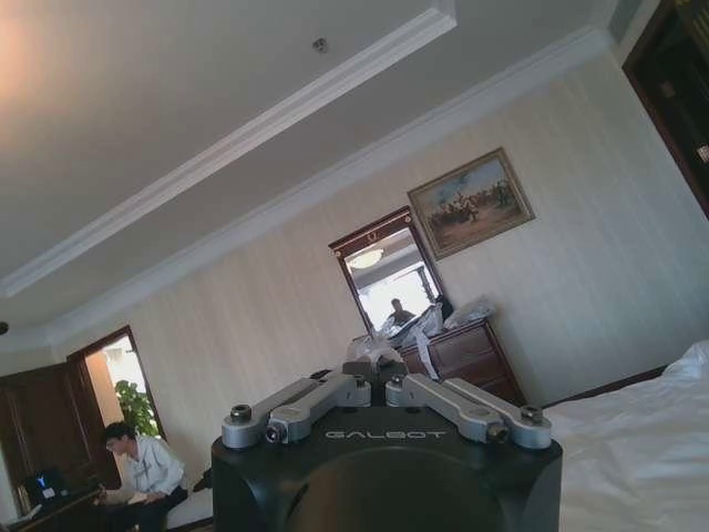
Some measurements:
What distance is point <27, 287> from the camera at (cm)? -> 360.8 cm
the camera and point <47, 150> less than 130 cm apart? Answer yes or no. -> no
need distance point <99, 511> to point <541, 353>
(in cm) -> 345.7 cm
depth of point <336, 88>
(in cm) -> 274.3 cm
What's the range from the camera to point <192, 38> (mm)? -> 2020 mm
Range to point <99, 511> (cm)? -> 312.3 cm
